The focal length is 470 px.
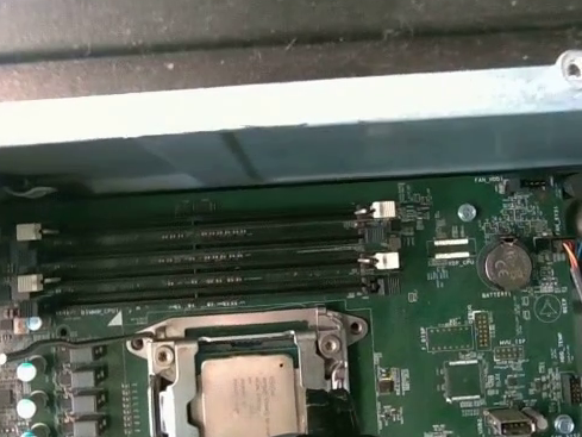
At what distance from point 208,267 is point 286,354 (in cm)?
4.9

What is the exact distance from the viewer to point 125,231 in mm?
204

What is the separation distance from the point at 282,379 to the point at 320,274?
4.6cm

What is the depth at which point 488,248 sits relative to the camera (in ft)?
0.656

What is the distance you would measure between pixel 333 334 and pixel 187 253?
71 millimetres

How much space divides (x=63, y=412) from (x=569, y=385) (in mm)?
216

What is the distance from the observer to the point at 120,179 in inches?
7.42

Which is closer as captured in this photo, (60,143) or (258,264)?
(60,143)

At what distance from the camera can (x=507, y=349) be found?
203 millimetres

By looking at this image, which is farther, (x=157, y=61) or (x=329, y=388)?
(x=329, y=388)

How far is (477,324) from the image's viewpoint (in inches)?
8.00

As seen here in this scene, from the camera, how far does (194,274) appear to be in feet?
0.664

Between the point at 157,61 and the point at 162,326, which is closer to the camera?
the point at 157,61

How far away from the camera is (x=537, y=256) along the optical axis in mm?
204

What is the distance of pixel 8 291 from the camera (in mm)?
204

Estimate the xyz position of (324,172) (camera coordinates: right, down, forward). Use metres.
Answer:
(0.014, -0.019, 0.191)

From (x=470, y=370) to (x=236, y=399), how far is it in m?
0.101

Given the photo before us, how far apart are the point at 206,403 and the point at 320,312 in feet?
0.196

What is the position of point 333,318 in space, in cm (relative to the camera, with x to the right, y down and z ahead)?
(1.8, 4.2, 19.9)

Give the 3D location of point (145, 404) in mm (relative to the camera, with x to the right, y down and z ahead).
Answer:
(-62, 79, 202)

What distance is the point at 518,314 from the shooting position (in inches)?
8.01
